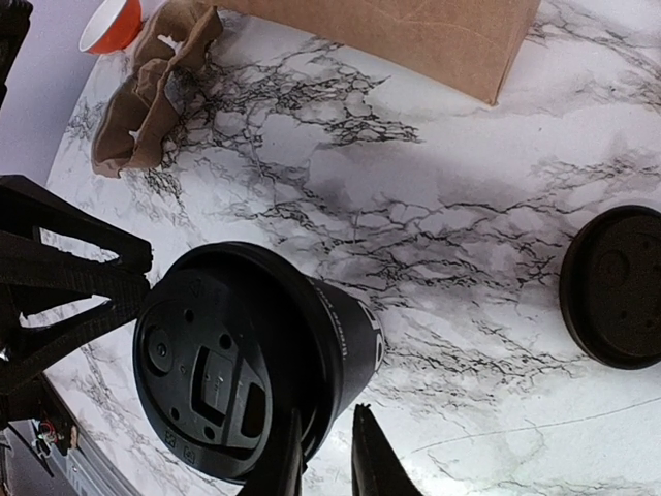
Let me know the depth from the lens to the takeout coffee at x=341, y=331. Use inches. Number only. 4.3
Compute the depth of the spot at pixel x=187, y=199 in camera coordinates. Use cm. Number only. 29.3
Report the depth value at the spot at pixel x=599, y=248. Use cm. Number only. 14.1
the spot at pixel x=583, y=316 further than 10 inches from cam no
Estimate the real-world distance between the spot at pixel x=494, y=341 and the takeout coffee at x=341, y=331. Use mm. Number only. 117
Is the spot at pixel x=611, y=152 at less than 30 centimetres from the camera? yes
